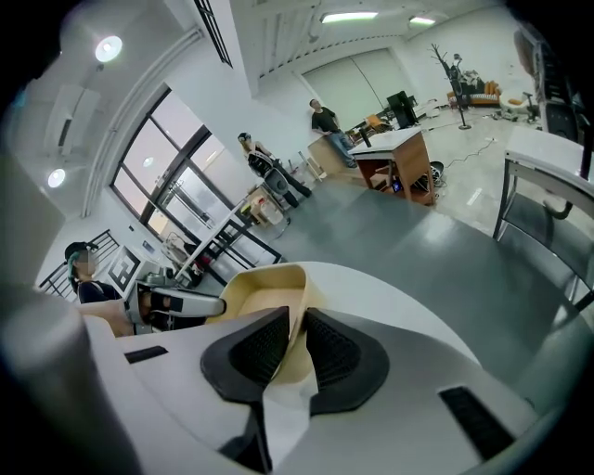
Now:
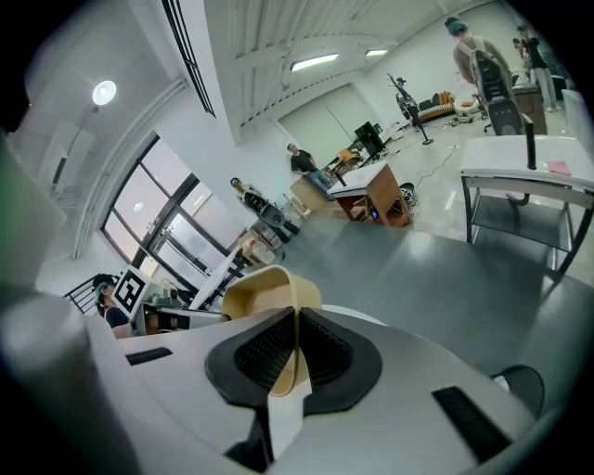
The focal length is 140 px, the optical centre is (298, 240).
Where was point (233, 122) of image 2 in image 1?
[251, 73]
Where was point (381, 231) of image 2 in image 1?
[401, 205]
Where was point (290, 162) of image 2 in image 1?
[311, 120]
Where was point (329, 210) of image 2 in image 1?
[346, 175]
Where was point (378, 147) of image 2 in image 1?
[410, 121]
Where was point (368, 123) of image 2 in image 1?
[402, 93]
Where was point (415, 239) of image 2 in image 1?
[437, 221]
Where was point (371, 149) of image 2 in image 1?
[402, 121]
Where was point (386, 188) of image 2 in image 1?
[415, 158]
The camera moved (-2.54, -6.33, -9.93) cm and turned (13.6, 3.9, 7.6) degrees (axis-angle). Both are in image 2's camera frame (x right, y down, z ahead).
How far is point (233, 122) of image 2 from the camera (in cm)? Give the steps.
Same point in image 1: (251, 73)
Lens distortion: too large to triangulate
Depth by eye ≈ 197.9 cm
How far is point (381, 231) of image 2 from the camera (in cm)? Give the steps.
Same point in image 1: (401, 205)
Lens distortion: too large to triangulate
Depth by eye ≈ 119.3 cm
